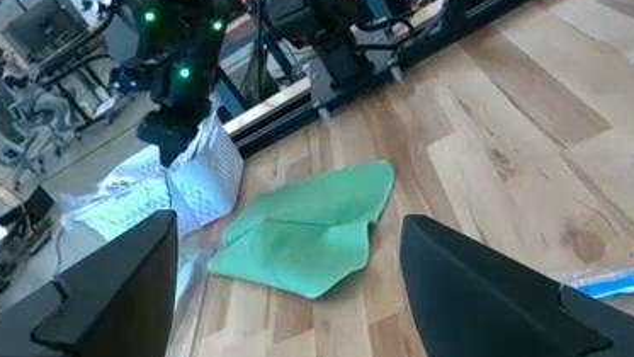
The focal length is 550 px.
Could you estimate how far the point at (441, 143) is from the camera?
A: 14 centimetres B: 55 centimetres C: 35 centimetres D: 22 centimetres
B

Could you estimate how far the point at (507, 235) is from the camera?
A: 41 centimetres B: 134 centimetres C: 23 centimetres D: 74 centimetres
A

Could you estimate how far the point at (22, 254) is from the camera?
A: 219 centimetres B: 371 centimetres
B

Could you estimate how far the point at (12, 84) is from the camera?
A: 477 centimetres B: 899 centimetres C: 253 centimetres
A

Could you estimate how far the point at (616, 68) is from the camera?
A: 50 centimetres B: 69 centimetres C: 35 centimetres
A

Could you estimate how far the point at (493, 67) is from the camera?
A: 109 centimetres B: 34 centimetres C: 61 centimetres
C

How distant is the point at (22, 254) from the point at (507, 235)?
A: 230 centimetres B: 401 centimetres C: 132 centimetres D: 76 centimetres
B

